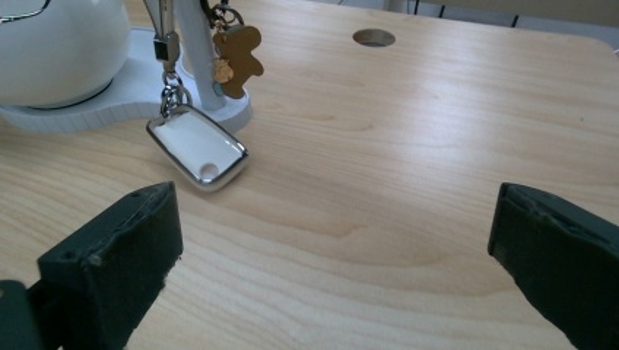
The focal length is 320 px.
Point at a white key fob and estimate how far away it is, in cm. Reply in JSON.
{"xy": [205, 150], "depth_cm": 21.0}
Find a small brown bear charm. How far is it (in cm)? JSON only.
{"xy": [235, 41], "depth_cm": 22.1}
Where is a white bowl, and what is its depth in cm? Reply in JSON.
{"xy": [64, 45], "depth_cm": 21.1}
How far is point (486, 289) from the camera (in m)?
0.166
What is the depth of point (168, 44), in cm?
18.9
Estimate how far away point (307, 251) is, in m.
0.182
